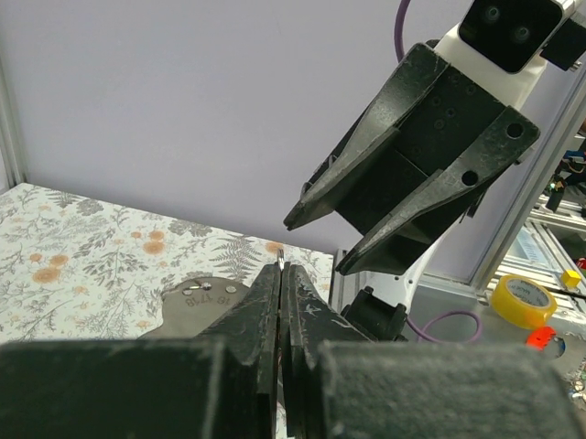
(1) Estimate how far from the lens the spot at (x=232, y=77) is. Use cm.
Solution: About 69 cm from the camera.
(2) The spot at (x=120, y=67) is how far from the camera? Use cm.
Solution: It's about 72 cm away.
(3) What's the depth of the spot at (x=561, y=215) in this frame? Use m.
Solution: About 1.16 m.
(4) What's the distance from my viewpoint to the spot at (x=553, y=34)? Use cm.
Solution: The depth is 19 cm.
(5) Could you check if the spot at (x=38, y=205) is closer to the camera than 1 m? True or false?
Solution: true
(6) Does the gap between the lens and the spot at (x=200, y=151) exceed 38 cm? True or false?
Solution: true
